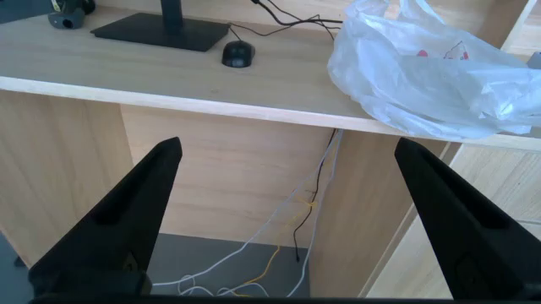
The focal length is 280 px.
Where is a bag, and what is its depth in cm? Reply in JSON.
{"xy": [423, 72], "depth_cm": 27.0}
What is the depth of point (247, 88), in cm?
34.7
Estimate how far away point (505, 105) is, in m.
0.24
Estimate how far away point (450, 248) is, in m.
0.09
